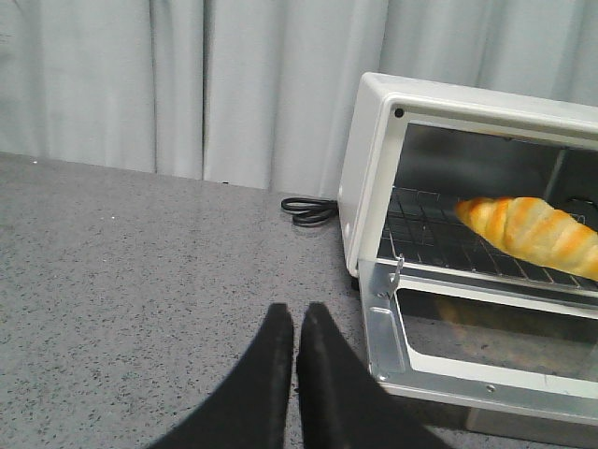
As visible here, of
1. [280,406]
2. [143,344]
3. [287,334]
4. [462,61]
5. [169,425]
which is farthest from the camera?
[462,61]

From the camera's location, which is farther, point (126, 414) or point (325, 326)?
point (126, 414)

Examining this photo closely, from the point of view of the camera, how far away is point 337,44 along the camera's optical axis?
65.3cm

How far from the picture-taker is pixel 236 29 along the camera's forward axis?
0.64 m

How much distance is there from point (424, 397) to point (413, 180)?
35.1cm

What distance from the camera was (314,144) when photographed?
70.7 centimetres

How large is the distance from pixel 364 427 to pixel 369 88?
1.465 ft

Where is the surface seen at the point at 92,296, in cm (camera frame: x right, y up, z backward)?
(-18.1, -8.0, -40.7)

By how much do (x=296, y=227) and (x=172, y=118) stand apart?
25.9cm

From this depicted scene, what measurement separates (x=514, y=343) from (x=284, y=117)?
433mm

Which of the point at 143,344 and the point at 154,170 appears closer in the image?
the point at 143,344

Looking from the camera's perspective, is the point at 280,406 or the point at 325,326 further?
the point at 325,326

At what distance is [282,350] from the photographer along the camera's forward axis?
0.09 metres

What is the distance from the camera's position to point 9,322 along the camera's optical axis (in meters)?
0.36

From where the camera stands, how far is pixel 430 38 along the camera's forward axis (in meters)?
0.65

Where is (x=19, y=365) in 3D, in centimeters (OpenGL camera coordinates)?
(-19.5, -11.1, -32.4)

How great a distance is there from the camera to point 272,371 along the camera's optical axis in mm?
80

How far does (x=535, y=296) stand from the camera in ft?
1.44

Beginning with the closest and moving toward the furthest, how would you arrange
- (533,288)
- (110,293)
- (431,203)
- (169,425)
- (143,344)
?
(169,425) < (143,344) < (110,293) < (533,288) < (431,203)

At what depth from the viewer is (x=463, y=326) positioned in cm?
44.3

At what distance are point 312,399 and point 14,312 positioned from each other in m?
0.38

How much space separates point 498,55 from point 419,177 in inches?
8.97

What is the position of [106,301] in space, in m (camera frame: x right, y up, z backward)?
(-0.168, -0.083, -0.403)
